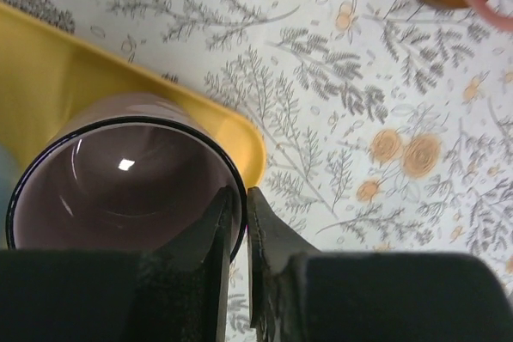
Left or right of the claw is the purple-grey cup at (x=126, y=184)? left
camera to the purple-grey cup at (x=126, y=184) distance pls
Measure in m. A rough figure will do. Leave out the unit. 0.19
